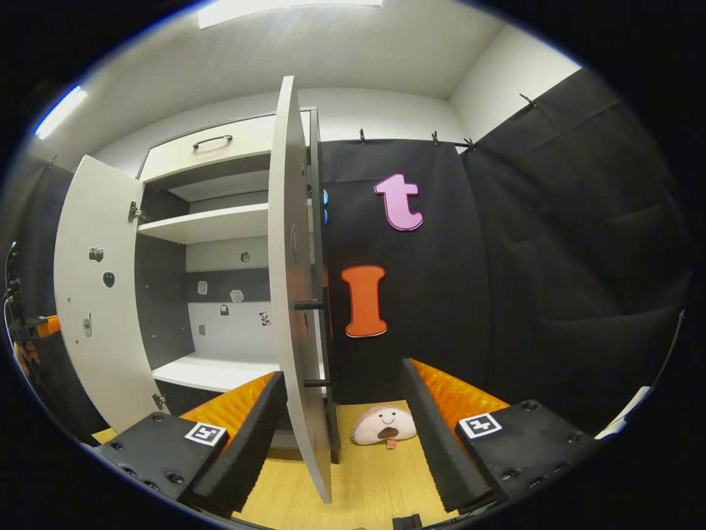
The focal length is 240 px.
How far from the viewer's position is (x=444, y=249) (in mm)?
979

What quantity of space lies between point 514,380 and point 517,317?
0.32m

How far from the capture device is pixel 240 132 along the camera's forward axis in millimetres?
476

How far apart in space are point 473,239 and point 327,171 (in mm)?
769

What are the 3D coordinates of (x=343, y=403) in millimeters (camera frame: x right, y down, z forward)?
(-36, 745, 944)

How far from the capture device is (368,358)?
957mm

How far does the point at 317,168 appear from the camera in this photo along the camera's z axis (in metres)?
0.47

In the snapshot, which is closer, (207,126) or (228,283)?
(207,126)

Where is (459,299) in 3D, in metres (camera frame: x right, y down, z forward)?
(0.468, 0.167, 0.949)

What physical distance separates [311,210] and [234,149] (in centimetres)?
28.6

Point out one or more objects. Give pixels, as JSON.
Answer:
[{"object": "wood floor", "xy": [367, 479]}]

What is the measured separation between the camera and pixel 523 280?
2.534 feet

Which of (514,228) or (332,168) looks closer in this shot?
(514,228)

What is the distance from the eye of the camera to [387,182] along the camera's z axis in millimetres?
1008

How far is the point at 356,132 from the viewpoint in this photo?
4.012 ft

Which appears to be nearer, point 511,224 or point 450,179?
point 511,224

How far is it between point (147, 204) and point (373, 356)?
1074 mm

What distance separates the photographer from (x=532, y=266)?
0.73 meters
